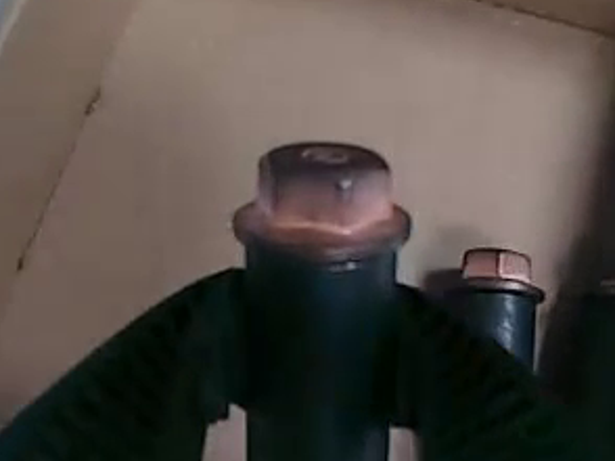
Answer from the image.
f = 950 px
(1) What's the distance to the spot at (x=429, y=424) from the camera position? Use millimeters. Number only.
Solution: 105
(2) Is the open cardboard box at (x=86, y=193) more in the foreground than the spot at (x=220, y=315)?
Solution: Nope.
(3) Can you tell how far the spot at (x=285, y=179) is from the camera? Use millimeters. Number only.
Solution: 122
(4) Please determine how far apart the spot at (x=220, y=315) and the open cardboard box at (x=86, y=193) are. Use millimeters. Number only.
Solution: 99
